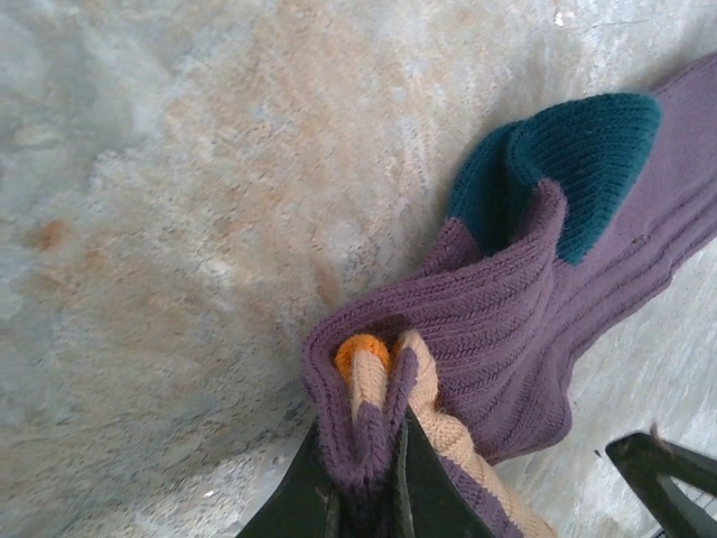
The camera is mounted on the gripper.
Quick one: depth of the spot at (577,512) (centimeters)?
about 22.3 cm

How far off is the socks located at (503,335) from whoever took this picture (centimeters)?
about 9.9 cm

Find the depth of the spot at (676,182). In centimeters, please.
about 15.7 cm

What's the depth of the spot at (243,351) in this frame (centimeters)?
about 8.7 cm

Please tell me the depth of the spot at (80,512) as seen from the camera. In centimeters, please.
about 7.8 cm

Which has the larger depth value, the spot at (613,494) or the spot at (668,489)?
the spot at (613,494)

